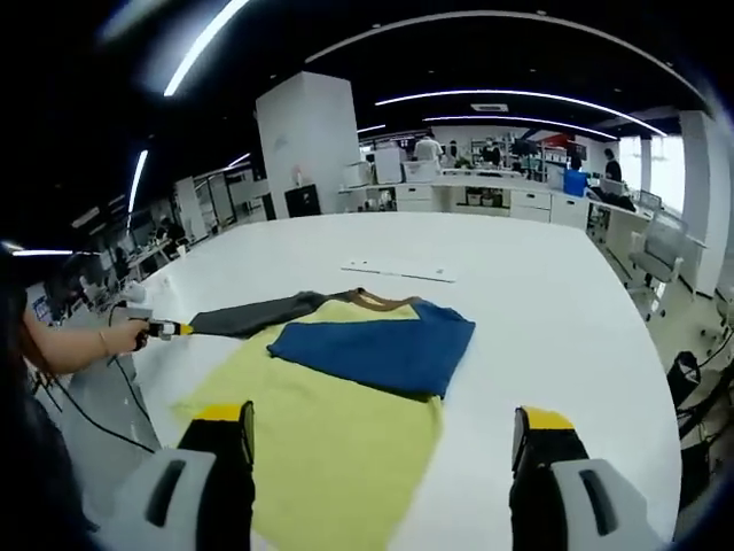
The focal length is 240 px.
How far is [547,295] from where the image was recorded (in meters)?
0.399

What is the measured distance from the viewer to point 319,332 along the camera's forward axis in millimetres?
389

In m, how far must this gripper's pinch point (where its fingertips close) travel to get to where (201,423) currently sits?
0.103

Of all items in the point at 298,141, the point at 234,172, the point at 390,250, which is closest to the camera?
the point at 390,250

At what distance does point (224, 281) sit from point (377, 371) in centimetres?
66.7

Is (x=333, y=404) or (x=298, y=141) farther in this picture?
(x=298, y=141)

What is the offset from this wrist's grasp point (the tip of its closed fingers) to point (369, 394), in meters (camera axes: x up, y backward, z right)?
(-0.068, -0.153, -0.022)

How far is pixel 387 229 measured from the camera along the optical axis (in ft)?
2.822

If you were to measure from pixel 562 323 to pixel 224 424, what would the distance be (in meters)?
0.455

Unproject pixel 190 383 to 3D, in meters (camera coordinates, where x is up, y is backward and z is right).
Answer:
(-0.160, -0.316, -0.336)

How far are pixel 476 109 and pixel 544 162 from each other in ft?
6.559

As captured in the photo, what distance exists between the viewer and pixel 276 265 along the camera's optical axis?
0.723 metres

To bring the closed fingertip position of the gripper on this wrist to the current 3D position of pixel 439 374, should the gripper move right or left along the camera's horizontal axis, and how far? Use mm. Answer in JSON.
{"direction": "right", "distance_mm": 65}

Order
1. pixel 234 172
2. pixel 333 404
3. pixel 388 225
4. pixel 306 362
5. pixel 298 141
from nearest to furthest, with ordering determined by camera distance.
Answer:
pixel 333 404
pixel 306 362
pixel 388 225
pixel 298 141
pixel 234 172

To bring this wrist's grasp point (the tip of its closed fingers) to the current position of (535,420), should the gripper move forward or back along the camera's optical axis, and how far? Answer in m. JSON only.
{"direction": "back", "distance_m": 0.051}

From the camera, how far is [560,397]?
21.8 centimetres

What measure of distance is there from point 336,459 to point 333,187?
3.173m

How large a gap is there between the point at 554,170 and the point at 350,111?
3.050 meters

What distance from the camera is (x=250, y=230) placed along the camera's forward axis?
136.0 cm

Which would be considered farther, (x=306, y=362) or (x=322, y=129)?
(x=322, y=129)

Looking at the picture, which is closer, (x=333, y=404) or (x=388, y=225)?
(x=333, y=404)

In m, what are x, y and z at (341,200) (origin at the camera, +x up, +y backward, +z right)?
(1.224, -2.968, -0.490)

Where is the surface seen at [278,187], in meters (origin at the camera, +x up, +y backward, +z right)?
(1.545, -3.055, -1.458)

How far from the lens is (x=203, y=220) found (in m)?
4.456

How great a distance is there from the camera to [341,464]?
0.203 meters

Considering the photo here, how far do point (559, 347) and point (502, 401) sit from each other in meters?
0.140

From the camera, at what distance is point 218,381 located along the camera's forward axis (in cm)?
31.5
